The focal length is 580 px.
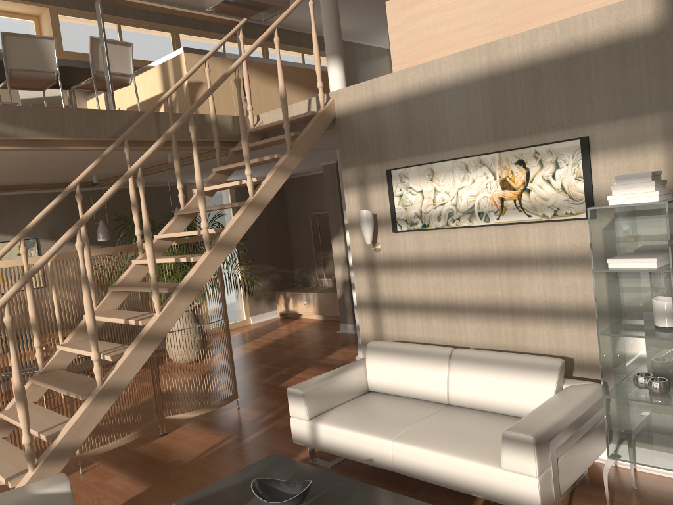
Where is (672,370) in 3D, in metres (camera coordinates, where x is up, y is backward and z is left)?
(-0.62, -3.04, -1.75)

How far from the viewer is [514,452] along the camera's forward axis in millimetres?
2794

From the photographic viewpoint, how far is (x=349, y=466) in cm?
394

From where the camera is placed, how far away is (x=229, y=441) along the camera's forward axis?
4641 millimetres

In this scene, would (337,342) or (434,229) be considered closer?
(434,229)

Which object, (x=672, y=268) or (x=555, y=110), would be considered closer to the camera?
(x=672, y=268)

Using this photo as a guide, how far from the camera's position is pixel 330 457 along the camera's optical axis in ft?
13.5

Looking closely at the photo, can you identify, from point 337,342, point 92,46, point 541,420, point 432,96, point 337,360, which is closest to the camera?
point 541,420

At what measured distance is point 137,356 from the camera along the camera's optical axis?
3.51 metres

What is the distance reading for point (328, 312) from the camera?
9.18m

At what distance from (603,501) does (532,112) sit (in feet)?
7.52

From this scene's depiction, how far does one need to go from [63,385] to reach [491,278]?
2.86 m

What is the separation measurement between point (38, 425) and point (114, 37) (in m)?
6.36

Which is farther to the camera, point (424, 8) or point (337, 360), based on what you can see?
point (337, 360)

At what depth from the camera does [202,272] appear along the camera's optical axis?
3849 mm

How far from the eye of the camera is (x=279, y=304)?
9.98 metres

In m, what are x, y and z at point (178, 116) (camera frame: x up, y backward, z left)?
(1.16, -4.97, 1.35)

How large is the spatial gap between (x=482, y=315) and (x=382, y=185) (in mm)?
1266

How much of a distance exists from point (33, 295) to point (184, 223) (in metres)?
1.28

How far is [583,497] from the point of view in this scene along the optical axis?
3.23 m

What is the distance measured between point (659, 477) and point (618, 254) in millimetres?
1336

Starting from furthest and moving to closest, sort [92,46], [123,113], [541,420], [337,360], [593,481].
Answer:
1. [337,360]
2. [92,46]
3. [123,113]
4. [593,481]
5. [541,420]

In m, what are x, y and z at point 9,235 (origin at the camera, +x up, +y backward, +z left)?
(0.21, -7.17, 4.02)
